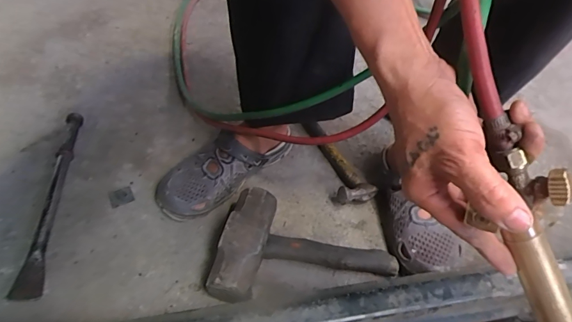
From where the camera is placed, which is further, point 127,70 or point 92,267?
point 127,70

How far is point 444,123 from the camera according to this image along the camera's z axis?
23.8cm

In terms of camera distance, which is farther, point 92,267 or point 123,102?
point 123,102

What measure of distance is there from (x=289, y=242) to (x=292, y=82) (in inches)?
9.09

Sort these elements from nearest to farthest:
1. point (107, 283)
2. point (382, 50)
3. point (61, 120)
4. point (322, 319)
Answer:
1. point (382, 50)
2. point (322, 319)
3. point (107, 283)
4. point (61, 120)

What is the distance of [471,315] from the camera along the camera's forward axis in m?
0.455

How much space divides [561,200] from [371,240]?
35.9 centimetres

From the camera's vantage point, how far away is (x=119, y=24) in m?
0.975

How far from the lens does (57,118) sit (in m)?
0.715

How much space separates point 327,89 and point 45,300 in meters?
0.482

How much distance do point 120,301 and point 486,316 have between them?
475 mm

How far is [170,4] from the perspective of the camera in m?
1.055

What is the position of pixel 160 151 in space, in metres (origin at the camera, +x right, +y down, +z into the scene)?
(-0.231, -0.018, 0.688)

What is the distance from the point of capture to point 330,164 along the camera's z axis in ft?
2.211

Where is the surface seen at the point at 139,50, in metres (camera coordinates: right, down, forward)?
(-0.358, -0.271, 0.911)

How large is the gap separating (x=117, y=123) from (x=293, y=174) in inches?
14.39

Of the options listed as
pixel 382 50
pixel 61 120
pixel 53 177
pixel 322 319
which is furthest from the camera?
pixel 61 120

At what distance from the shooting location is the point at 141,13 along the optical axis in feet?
3.362

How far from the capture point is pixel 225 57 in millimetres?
907

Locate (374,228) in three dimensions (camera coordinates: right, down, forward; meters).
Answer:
(0.142, 0.107, 0.592)

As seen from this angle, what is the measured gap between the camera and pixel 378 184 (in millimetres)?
618

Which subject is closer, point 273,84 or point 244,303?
point 244,303

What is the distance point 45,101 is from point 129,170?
26.8 cm
